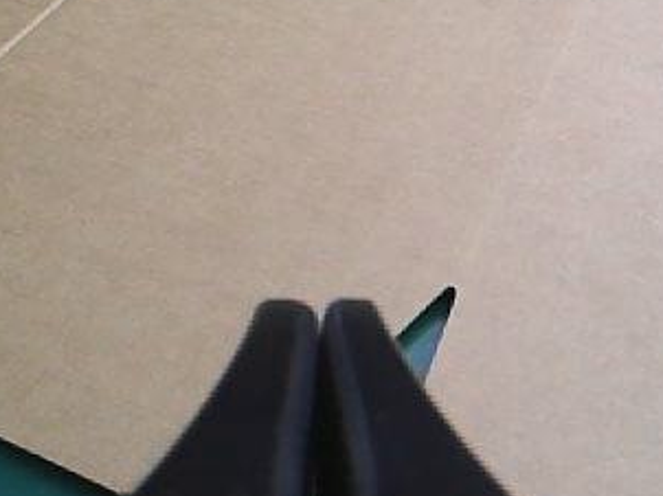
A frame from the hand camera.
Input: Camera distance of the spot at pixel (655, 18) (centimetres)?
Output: 44 centimetres
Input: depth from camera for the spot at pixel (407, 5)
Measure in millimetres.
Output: 429 millimetres
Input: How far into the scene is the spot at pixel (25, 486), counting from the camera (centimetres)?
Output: 29 centimetres
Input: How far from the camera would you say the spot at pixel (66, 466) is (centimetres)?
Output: 29 centimetres
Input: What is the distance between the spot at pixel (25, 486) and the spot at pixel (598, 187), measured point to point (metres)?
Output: 0.21 metres
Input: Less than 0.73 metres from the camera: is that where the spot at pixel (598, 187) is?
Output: yes
